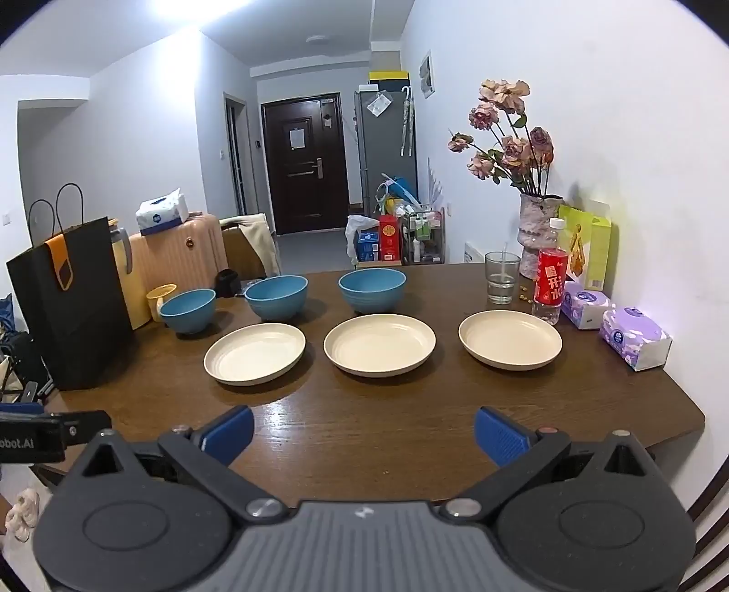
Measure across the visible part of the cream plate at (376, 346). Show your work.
True size: about 19.7 cm
Edges: (324, 345), (434, 345)
Apparent size = 434 - 324 = 110 px
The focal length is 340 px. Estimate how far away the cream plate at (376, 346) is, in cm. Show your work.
Distance from the camera = focal length * true size / apparent size = 340 * 19.7 / 110 = 60.9 cm
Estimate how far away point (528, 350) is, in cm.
56.5
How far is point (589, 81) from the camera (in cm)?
51.5
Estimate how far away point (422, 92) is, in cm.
228.4
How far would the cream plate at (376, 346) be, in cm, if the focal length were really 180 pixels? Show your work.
Distance from the camera = focal length * true size / apparent size = 180 * 19.7 / 110 = 32.2 cm
